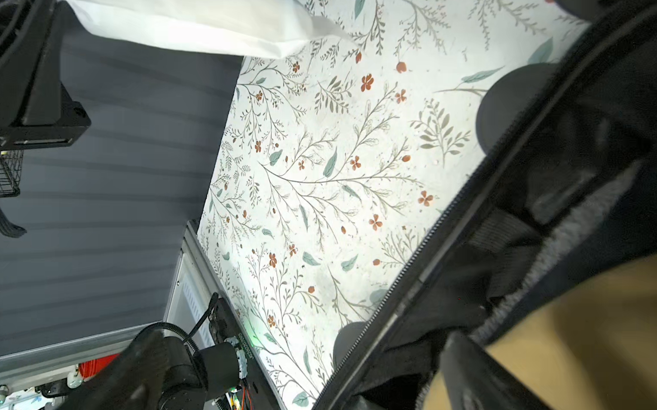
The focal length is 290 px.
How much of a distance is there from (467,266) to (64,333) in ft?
2.54

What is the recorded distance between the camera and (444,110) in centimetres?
24.5

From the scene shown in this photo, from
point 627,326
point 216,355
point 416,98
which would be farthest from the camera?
point 216,355

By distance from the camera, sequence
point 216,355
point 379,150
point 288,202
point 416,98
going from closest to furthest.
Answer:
point 416,98 → point 379,150 → point 288,202 → point 216,355

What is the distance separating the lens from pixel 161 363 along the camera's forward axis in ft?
0.30

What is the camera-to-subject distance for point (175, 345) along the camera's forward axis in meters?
0.38

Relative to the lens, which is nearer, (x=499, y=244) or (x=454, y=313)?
(x=499, y=244)

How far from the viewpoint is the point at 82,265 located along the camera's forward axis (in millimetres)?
529

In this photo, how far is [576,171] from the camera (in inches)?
5.17

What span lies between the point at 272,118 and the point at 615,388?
39.8 centimetres

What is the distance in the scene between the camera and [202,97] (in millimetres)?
517

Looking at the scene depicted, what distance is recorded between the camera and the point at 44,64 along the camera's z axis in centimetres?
13.5

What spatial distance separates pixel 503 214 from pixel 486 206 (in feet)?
0.07

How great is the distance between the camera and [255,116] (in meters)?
0.45

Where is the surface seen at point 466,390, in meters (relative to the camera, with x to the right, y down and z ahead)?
(0.038, 0.049, 0.089)

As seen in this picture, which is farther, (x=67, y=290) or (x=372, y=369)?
(x=67, y=290)

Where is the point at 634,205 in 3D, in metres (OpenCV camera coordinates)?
(0.104, -0.001, 0.108)

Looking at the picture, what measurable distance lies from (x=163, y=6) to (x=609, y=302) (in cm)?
20.7

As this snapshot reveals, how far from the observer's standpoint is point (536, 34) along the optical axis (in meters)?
0.20

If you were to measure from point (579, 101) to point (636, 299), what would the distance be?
0.224ft

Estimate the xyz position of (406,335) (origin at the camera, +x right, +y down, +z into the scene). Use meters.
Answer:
(0.045, 0.072, 0.181)

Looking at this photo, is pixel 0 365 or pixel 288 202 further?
pixel 0 365

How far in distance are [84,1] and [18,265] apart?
0.57 meters
